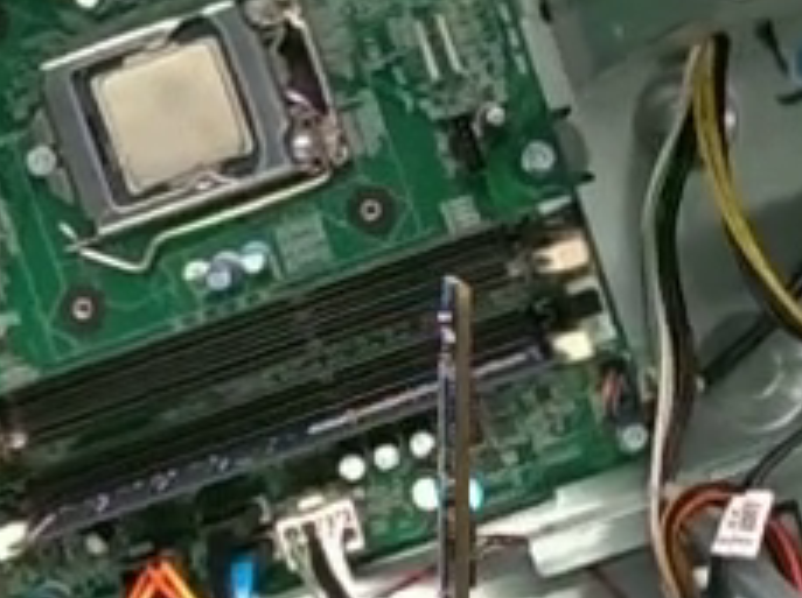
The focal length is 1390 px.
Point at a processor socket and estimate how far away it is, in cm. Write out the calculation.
Pixel: (197, 110)
Edges: (62, 154), (321, 67)
Apparent size = √((321 - 62)² + (154 - 67)²) = 273 px
Physical size ≈ 6.7 cm
Depth = focal length × physical size / apparent size = 1390 × 6.7 / 273 = 34.1 cm
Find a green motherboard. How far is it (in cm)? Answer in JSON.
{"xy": [15, 82], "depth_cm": 34.4}
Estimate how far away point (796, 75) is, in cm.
35.5
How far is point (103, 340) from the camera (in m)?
0.344
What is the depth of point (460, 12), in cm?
34.5
